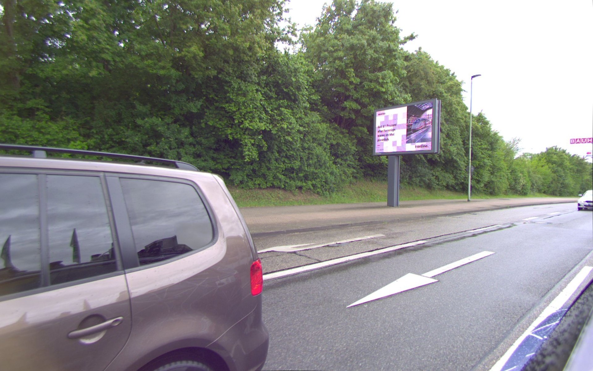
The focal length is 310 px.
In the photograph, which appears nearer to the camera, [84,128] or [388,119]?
[84,128]

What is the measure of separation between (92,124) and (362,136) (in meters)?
20.7

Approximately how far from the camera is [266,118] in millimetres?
16309

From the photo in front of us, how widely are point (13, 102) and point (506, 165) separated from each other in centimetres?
4839

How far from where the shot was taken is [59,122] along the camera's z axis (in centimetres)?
1269

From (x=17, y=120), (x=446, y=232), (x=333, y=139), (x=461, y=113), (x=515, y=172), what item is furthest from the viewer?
(x=515, y=172)

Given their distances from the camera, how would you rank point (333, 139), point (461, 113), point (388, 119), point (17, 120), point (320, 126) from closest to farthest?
1. point (17, 120)
2. point (388, 119)
3. point (320, 126)
4. point (333, 139)
5. point (461, 113)

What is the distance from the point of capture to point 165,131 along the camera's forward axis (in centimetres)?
1369

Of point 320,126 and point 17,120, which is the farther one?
point 320,126

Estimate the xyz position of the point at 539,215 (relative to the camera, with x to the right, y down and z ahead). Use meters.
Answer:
(13.21, 1.69, 16.41)

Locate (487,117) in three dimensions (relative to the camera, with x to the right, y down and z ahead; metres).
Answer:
(23.02, -7.28, 36.21)

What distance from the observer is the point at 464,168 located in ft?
104

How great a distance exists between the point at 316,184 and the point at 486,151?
25.7 m

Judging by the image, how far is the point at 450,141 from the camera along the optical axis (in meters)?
27.7

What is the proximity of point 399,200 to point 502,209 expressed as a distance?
6.29 m

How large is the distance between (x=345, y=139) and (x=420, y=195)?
10.8m

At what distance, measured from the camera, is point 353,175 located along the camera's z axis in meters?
25.5

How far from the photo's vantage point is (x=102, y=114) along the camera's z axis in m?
13.4

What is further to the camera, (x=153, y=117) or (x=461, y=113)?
(x=461, y=113)

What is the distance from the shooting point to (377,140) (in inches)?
741

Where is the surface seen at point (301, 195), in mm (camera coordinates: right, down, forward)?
(598, 837, 19477)

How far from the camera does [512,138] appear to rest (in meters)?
45.3

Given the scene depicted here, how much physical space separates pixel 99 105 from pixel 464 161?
32223mm
